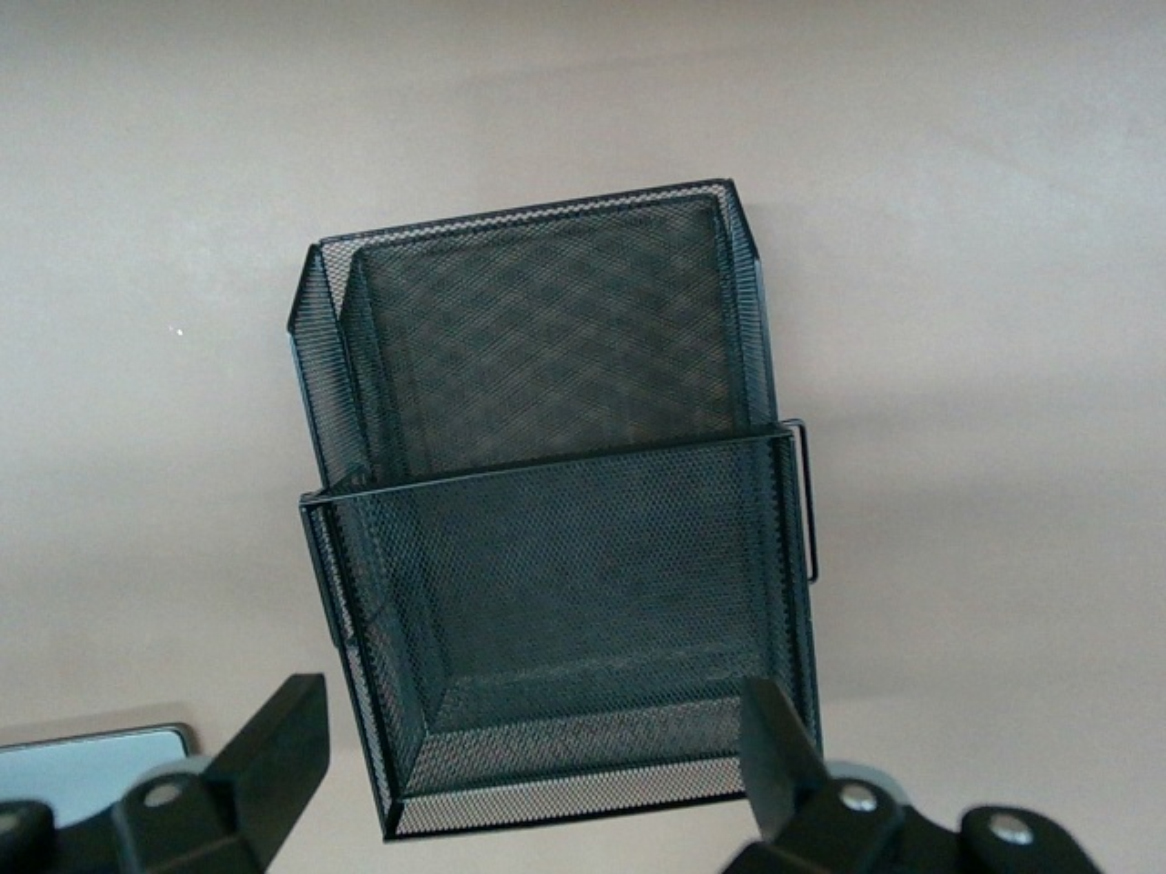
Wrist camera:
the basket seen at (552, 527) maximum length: 36.9 cm
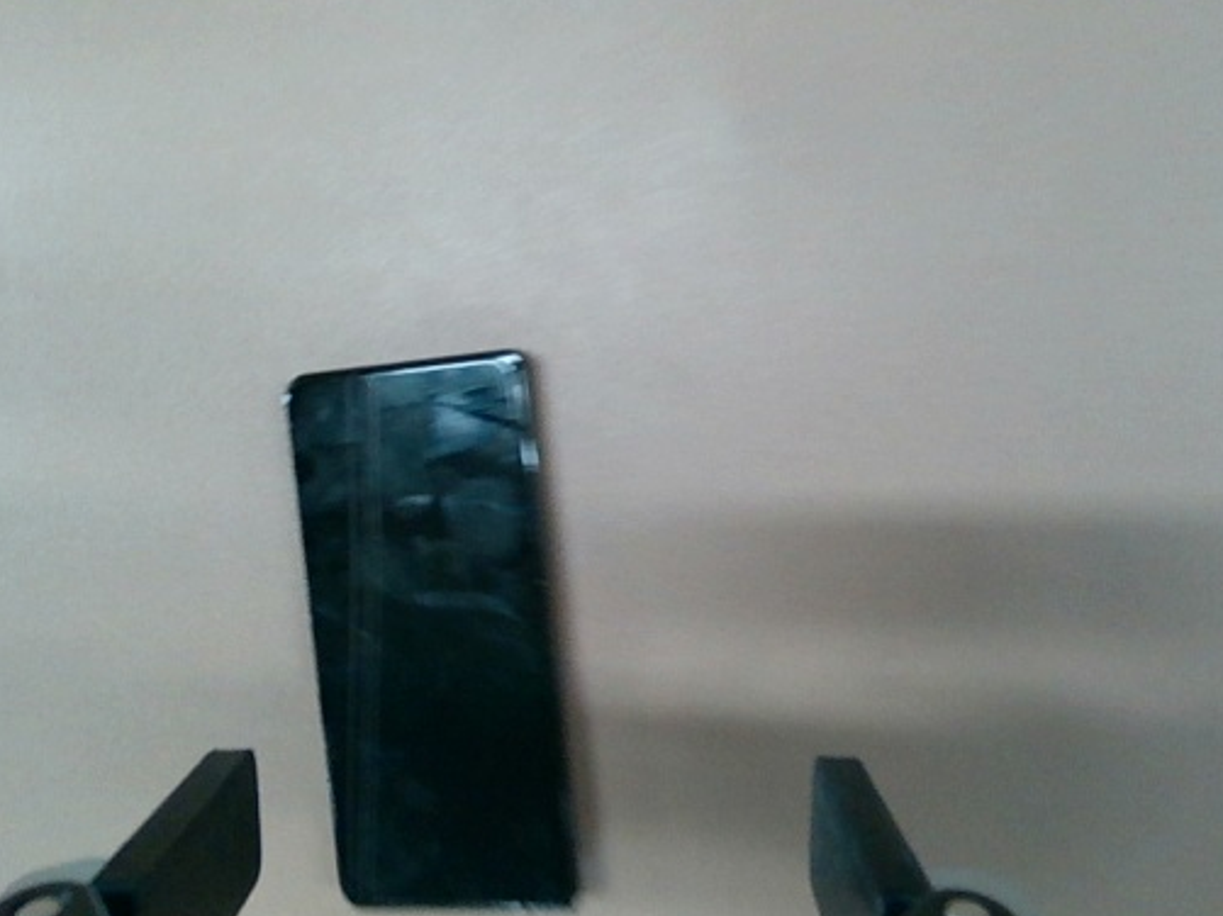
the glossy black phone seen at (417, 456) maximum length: 16.1 cm
